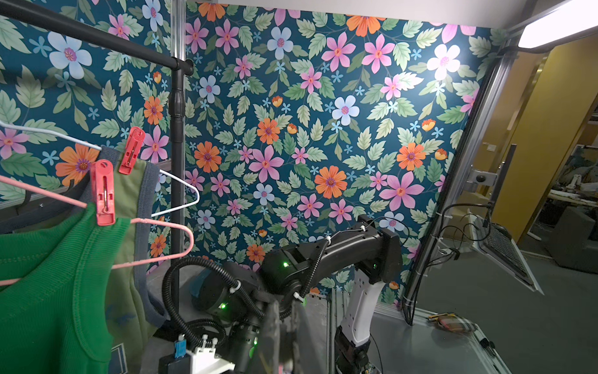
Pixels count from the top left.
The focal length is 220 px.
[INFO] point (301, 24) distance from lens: 0.704 metres
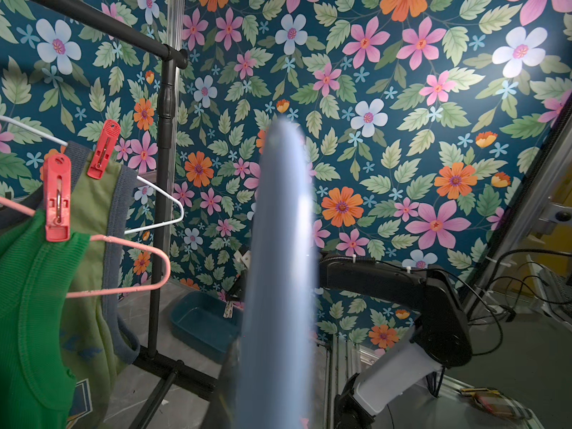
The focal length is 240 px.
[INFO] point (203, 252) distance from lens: 0.947 metres
